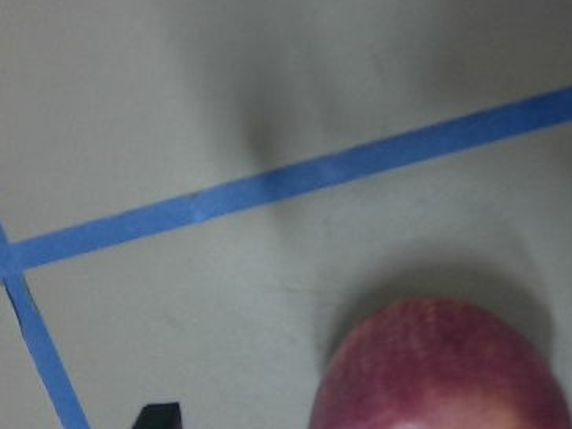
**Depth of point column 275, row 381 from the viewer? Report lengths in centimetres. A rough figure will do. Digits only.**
25

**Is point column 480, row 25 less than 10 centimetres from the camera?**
Nope

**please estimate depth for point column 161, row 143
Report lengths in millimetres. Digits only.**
226

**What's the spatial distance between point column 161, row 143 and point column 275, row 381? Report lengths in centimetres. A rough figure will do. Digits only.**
9

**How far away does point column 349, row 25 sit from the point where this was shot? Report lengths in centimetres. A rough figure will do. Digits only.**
20

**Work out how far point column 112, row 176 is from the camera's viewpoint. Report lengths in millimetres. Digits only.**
233

